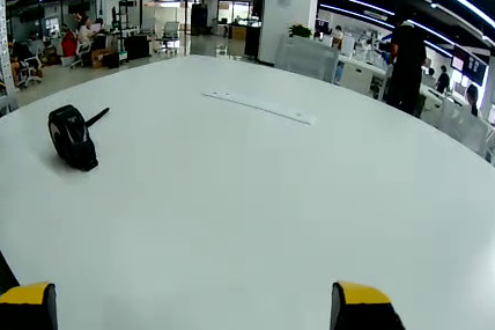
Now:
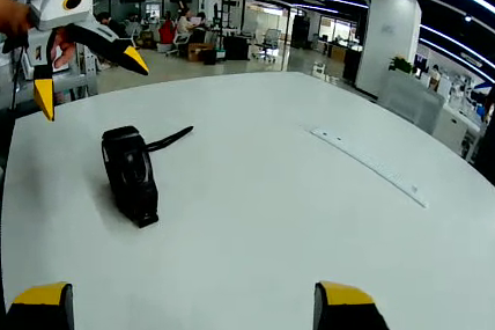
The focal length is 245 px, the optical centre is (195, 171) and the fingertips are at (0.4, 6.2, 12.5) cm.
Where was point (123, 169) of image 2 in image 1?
[69, 130]
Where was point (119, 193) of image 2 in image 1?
[67, 152]
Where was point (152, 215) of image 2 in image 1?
[94, 160]
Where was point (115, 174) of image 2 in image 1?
[62, 138]
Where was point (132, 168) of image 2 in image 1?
[75, 128]
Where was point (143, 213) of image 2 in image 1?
[87, 161]
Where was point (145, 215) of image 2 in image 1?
[89, 162]
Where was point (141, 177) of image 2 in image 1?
[82, 136]
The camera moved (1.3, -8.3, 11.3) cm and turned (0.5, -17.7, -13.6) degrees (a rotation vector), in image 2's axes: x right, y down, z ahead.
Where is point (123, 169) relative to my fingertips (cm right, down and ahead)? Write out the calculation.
In image 1: (69, 130)
Lens distortion: too large to triangulate
Estimated depth ≈ 24.4 cm
Right of the camera ≈ -7.4 cm
Down from the camera ≈ -0.2 cm
Offset = (right, down, depth) - fingertips = (-7.4, -0.2, 24.4) - (0.4, 6.2, 12.5) = (-7.8, -6.4, 11.9) cm
If I closed now, would that point be between the fingertips? no
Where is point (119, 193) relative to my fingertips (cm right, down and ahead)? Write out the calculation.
In image 1: (67, 152)
Lens distortion: too large to triangulate
Estimated depth ≈ 26.8 cm
Right of the camera ≈ -8.6 cm
Down from the camera ≈ 2.5 cm
Offset = (right, down, depth) - fingertips = (-8.6, 2.5, 26.8) - (0.4, 6.2, 12.5) = (-9.0, -3.7, 14.3) cm
If I closed now, would that point be between the fingertips? no
